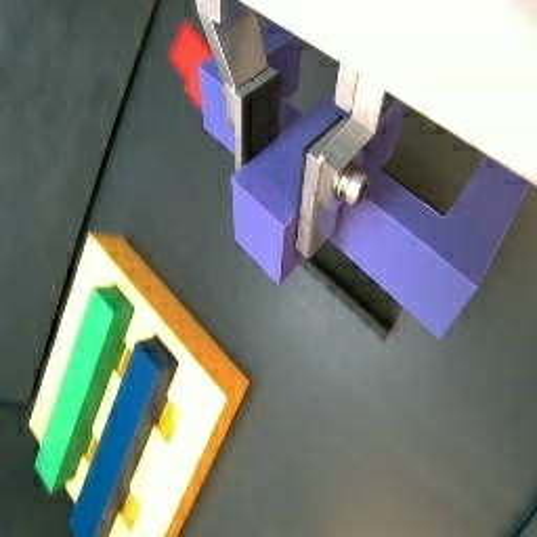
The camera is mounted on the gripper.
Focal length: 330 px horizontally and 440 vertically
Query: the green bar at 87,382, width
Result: The green bar at 87,382 is approximately 4.5 cm in width.
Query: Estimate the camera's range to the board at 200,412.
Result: From the look of it, the board at 200,412 is 33.1 cm from the camera.
